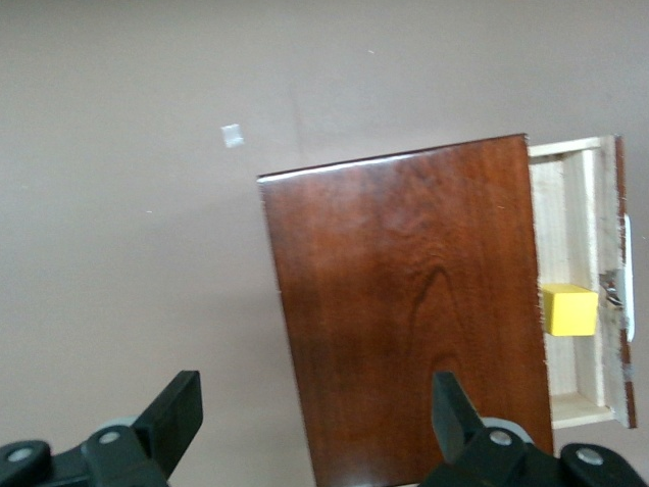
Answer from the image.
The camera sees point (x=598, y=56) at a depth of 22 in.
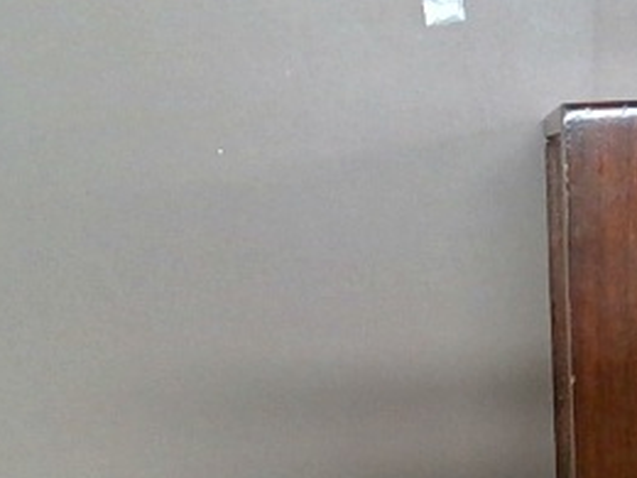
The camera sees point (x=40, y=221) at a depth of 25 in.
